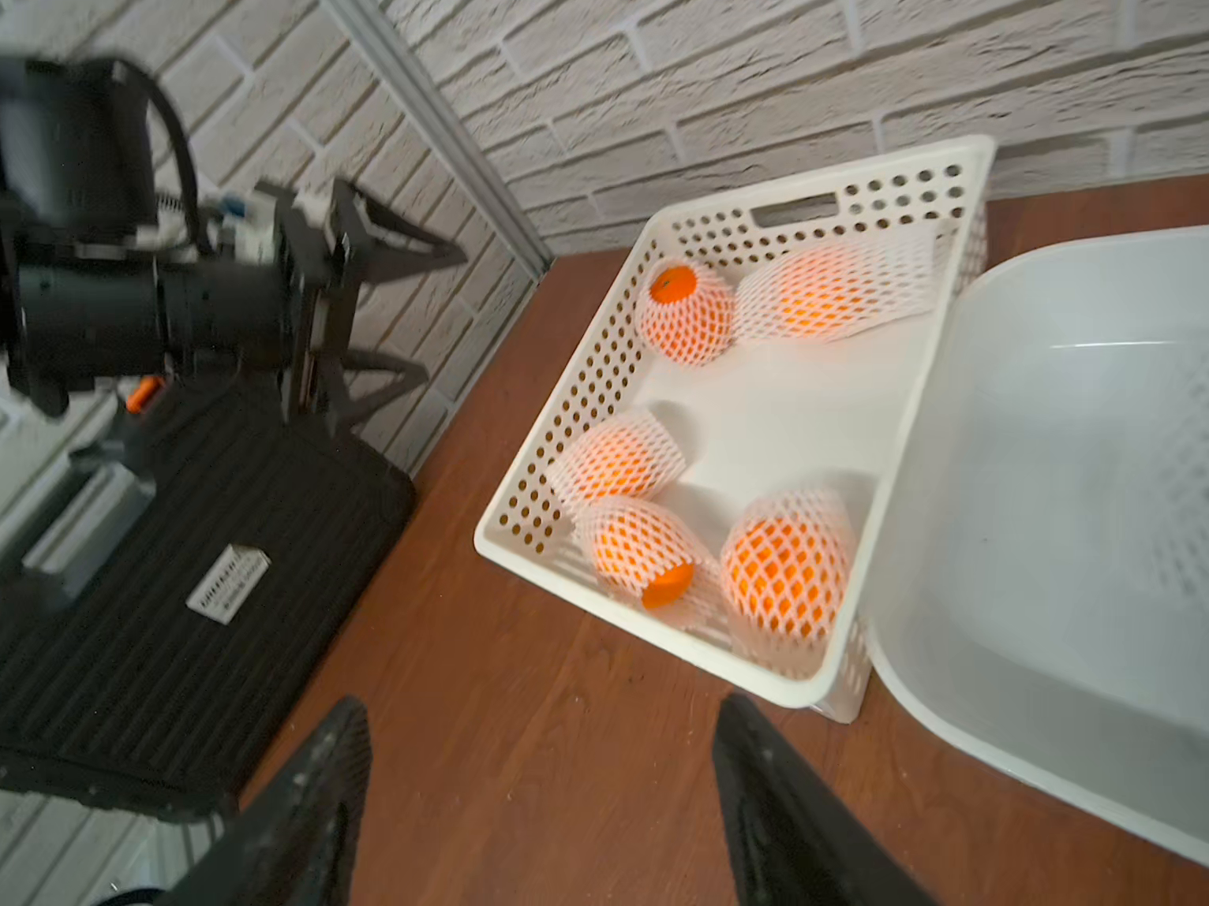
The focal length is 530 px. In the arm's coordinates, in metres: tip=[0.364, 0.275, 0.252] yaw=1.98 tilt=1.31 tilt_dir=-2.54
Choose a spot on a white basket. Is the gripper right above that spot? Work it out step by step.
White basket: at (793, 415)
Going straight down, the gripper lands at: (868, 887)
Error right in the picture ~ 0.047 m (measured parallel to the ground, though from here the point appears left of the landing spot)
Error up in the picture ~ 0.244 m
Picture right, in the arm's axes = (cos(yaw), sin(yaw)) = (cos(1.98), sin(1.98)) = (-0.398, 0.917)
Picture up, in the arm's axes = (-sin(yaw), cos(yaw)) = (-0.917, -0.398)
Move = error right * picture right + error up * picture up = 0.047 * (-0.398, 0.917) + 0.244 * (-0.917, -0.398) = (-0.242, -0.054) m
Target = tip + move = (0.364, 0.275) + (-0.242, -0.054) = (0.122, 0.221) m
Length of the move = sqrt((-0.242)**2 + (-0.054)**2) = 0.248 m
Lined up (within 0.02 m)? 0.248 >= 0.02, so no
